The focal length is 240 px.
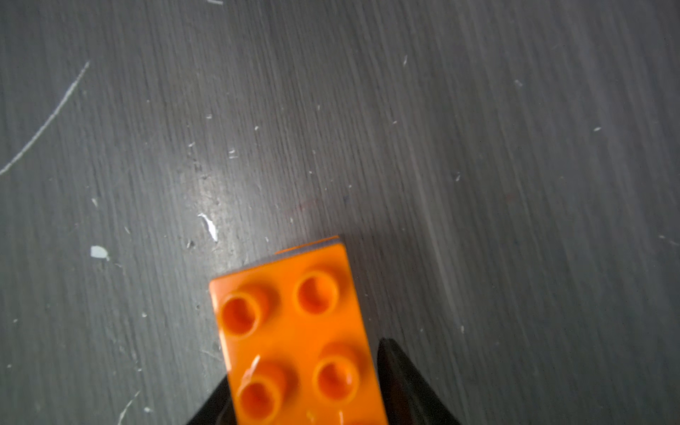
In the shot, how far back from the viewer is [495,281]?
114mm

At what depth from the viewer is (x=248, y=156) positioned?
0.124m

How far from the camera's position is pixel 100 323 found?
0.399 feet

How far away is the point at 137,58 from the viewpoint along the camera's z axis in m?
0.130

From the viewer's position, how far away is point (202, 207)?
123mm

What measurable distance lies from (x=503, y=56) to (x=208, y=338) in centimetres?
20.0

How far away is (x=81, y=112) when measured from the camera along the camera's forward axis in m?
0.129

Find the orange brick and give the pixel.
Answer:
(290, 320)

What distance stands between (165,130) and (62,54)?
74mm

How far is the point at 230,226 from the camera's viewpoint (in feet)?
0.400

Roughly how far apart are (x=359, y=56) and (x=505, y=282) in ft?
0.420

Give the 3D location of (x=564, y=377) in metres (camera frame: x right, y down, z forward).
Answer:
(0.108, 0.071, 0.110)

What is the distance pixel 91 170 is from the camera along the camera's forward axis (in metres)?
0.127

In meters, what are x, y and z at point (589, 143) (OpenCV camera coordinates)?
(0.126, -0.032, 0.116)

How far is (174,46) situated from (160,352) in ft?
0.493
